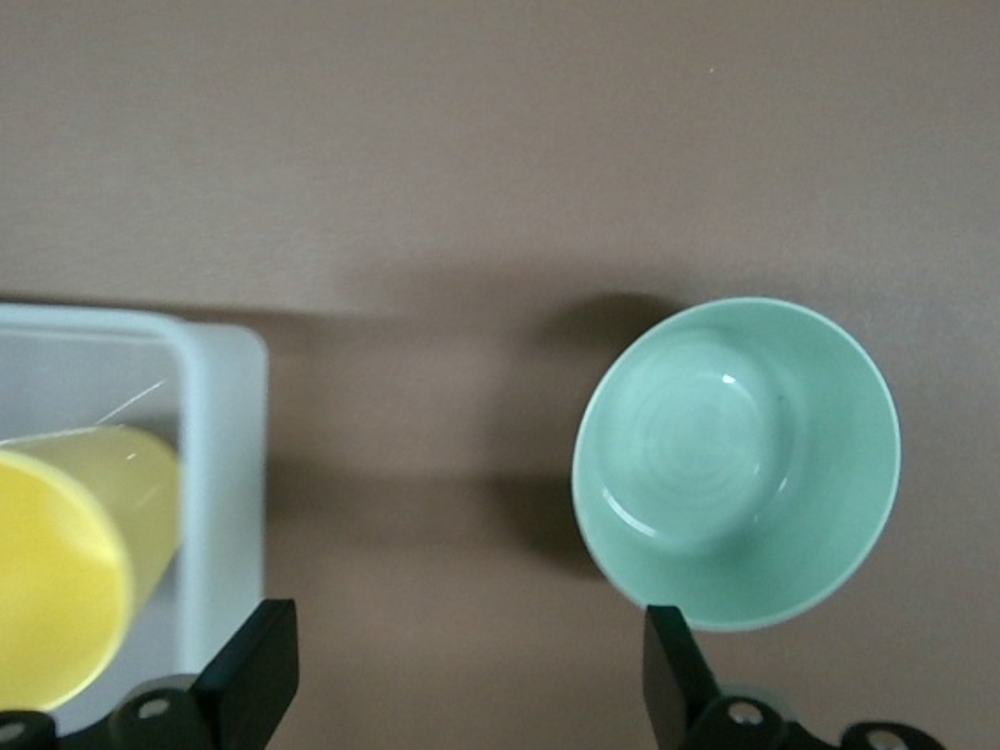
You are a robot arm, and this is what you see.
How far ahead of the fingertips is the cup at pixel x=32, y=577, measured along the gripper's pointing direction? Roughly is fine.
8 cm

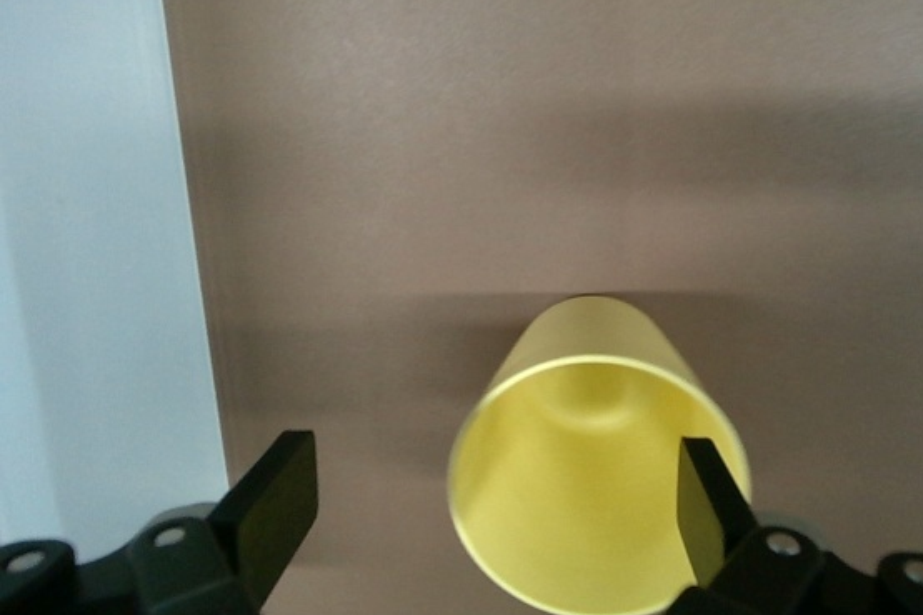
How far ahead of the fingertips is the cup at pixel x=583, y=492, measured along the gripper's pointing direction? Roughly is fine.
5 cm

